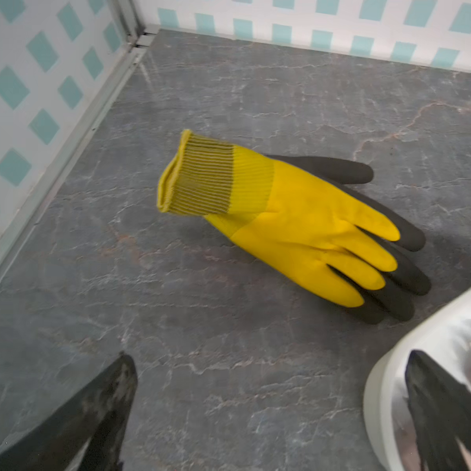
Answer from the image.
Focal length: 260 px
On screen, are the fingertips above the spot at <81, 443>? yes
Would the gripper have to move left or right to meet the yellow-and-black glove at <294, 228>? right
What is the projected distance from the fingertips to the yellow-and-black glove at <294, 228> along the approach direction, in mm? 141
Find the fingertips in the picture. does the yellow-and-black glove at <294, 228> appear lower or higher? higher
